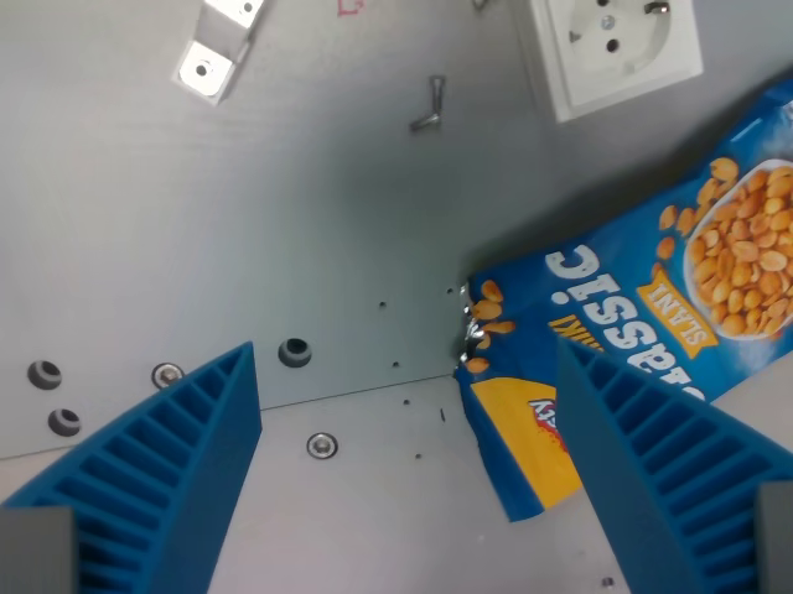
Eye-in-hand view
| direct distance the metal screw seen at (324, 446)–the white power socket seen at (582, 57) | 10 inches |
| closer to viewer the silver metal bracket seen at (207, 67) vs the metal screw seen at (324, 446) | the silver metal bracket |
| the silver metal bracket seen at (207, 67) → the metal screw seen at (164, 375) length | 7 inches |
